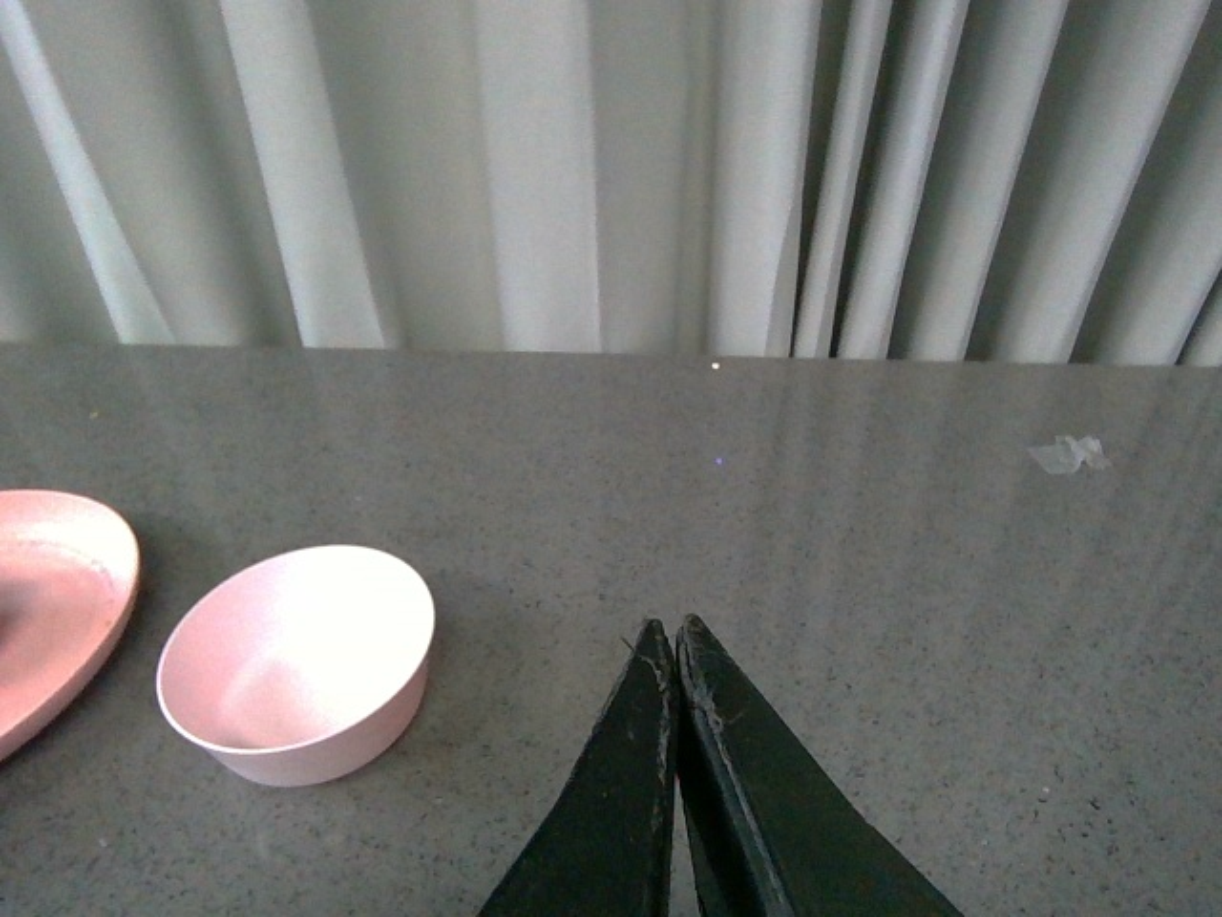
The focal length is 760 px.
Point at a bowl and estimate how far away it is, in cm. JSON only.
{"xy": [294, 669], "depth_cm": 36.7}
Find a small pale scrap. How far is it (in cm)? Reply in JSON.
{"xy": [1066, 453], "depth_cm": 53.6}
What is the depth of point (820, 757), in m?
0.336
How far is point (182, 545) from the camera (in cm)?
45.2
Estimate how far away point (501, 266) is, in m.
0.632
